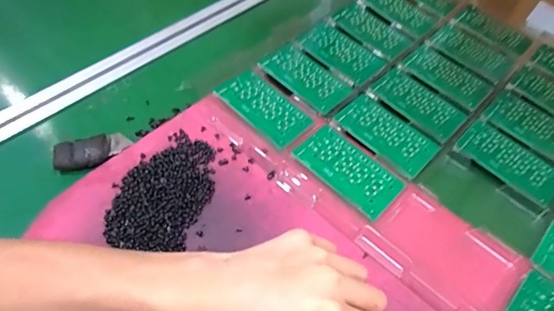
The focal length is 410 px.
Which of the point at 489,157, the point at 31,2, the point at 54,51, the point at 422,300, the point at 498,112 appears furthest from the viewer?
the point at 54,51

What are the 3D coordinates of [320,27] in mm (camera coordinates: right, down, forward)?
(57, -170, 545)

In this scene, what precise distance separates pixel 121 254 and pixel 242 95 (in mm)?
226

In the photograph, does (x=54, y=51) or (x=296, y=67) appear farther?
(x=54, y=51)

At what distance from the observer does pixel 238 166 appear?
1.387ft

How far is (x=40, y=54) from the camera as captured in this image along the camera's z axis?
103.6cm

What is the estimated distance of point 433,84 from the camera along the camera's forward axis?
0.51m

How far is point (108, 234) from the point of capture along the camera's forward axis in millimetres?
367

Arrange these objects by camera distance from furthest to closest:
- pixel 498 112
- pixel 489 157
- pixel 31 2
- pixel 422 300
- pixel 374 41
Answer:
pixel 31 2, pixel 374 41, pixel 498 112, pixel 489 157, pixel 422 300

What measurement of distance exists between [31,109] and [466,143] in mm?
484

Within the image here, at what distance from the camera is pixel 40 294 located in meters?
0.28

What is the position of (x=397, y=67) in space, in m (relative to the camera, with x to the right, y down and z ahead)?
(0.152, -0.111, 0.517)

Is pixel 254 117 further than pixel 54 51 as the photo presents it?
No

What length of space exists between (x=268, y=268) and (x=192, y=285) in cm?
5.2

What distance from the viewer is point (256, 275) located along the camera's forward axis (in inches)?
10.77

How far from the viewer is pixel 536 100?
0.50 meters

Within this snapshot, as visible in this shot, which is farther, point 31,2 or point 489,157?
point 31,2

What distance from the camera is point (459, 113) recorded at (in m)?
0.48

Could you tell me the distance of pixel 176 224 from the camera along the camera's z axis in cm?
37.4

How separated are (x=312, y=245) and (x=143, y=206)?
0.564 feet

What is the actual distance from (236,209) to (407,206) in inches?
6.51

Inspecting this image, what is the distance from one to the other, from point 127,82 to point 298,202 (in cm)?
25.6

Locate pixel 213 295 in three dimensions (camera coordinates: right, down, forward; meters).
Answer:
(-0.041, 0.091, 0.267)
